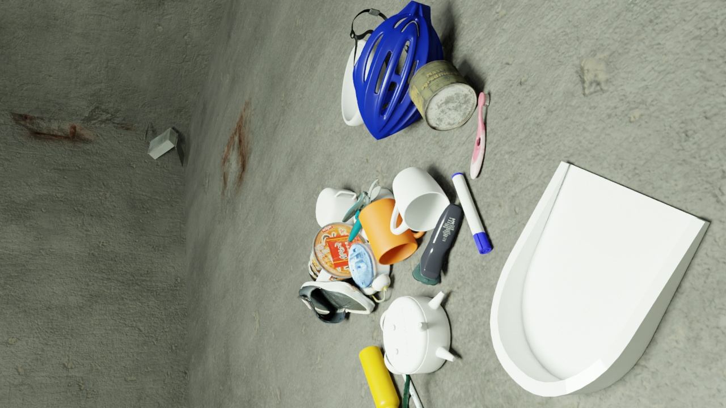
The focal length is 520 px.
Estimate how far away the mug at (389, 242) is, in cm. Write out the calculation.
Edges: (375, 200), (401, 261)
True span across the view: about 11.9 cm
Span in the image = sqrt((401 - 375)^2 + (261 - 200)^2) = 66 px
Distance = focal length * true span / span in the image = 520 * 11.9 / 66 = 93.8 cm
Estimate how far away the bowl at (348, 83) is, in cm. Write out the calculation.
Edges: (362, 39), (349, 126)
True span across the view: about 18.4 cm
Span in the image = sqrt((362 - 349)^2 + (126 - 39)^2) = 88 px
Distance = focal length * true span / span in the image = 520 * 18.4 / 88 = 108.7 cm
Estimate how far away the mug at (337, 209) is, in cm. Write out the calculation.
Edges: (316, 201), (356, 201)
True span across the view: about 9.1 cm
Span in the image = 356 - 316 = 40 px
Distance = focal length * true span / span in the image = 520 * 9.1 / 40 = 118.3 cm
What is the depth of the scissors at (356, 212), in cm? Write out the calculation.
Edges: (380, 188), (347, 238)
True span across the view: about 11.6 cm
Span in the image = sqrt((380 - 347)^2 + (238 - 188)^2) = 60 px
Distance = focal length * true span / span in the image = 520 * 11.6 / 60 = 100.5 cm
